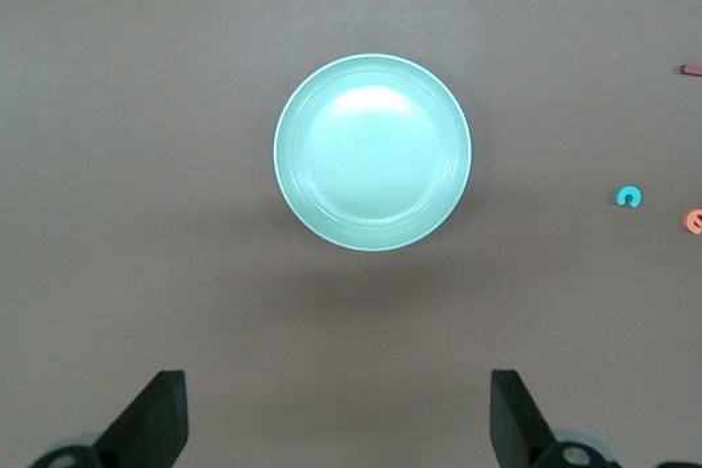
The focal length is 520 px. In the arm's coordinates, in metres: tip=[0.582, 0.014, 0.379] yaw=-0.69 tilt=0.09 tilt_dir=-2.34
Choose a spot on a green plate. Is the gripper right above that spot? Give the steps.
Green plate: at (371, 153)
Where the gripper would land: (365, 180)
Error right in the picture ≈ 0.007 m
Error up in the picture ≈ 0.028 m
Picture right, in the arm's axes = (cos(yaw), sin(yaw)) = (cos(-0.69), sin(-0.69)) = (0.771, -0.637)
Picture up, in the arm's axes = (-sin(yaw), cos(yaw)) = (0.637, 0.771)
Move = error right × picture right + error up × picture up = 0.007 × (0.771, -0.637) + 0.028 × (0.637, 0.771) = (0.023, 0.017) m
New position = tip + move = (0.582, 0.014) + (0.023, 0.017) = (0.605, 0.031) m
Length of the move = √(0.023² + 0.017²) = 0.029 m
Lined up (within 0.02 m)? 0.029 ≥ 0.02, so no
